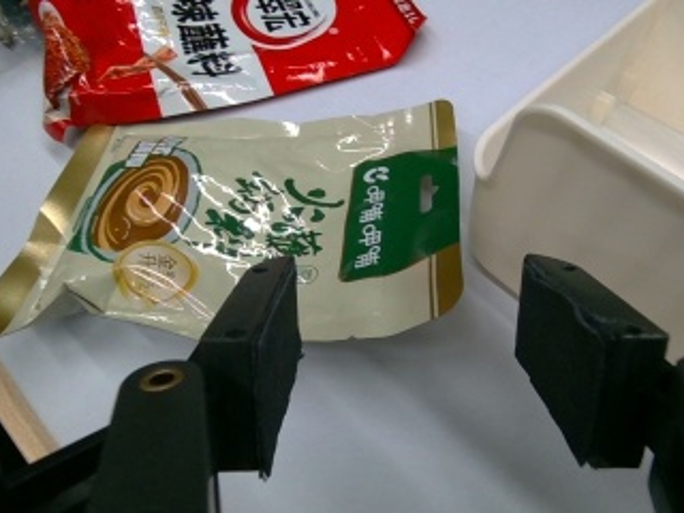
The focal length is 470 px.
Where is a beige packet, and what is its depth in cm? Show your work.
Pixel: (240, 238)
Edges: (22, 250), (459, 214)
Span in the image = sqrt((459 - 22)**2 + (250 - 214)**2) = 438 px
True span ~ 17.4 cm
Distance = focal length * true span / span in the image = 470 * 17.4 / 438 = 18.7 cm
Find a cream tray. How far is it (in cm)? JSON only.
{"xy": [667, 193], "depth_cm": 10.4}
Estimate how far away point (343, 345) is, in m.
0.180
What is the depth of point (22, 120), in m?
0.245
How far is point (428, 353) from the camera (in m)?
0.179
